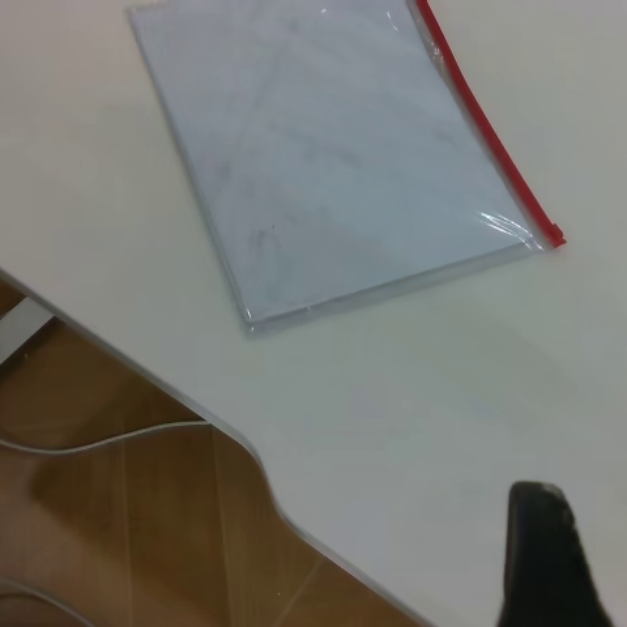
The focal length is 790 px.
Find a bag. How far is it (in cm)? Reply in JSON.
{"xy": [321, 144], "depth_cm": 59.6}
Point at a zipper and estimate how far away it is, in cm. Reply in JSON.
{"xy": [485, 131], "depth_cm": 61.7}
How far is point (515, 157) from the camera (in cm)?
61.1
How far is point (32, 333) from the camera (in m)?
1.425
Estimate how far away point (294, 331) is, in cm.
51.8
